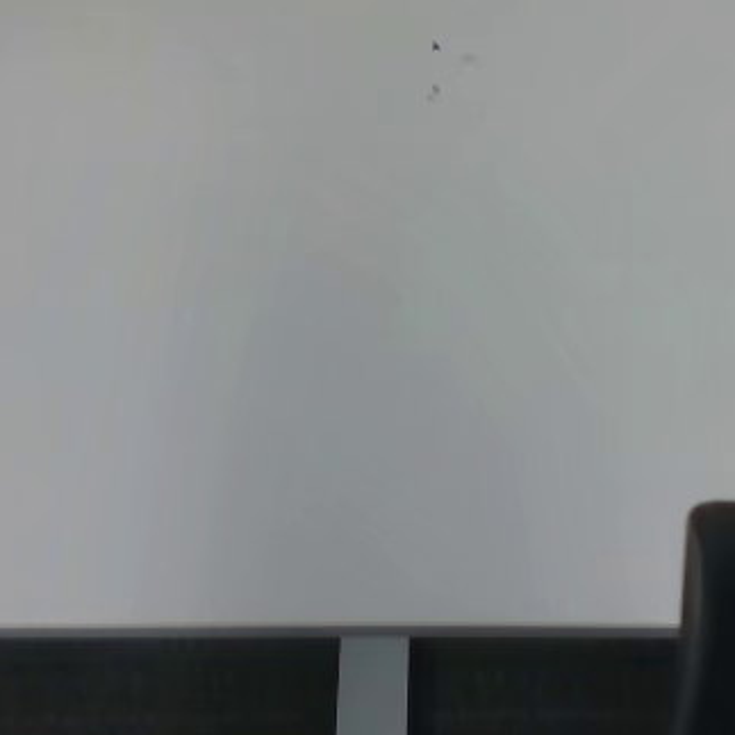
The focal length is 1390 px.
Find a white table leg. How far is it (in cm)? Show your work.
Pixel: (372, 727)
Edges: (338, 726), (406, 727)
Size in pixels = √((406 − 338)² + (727 − 726)²) = 68 px
True size ≈ 6.2 cm
Distance from the camera = focal length × true size / size in pixels = 1390 × 6.2 / 68 = 126.7 cm
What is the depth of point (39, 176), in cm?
56.6
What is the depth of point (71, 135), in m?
0.573
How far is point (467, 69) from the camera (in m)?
0.578
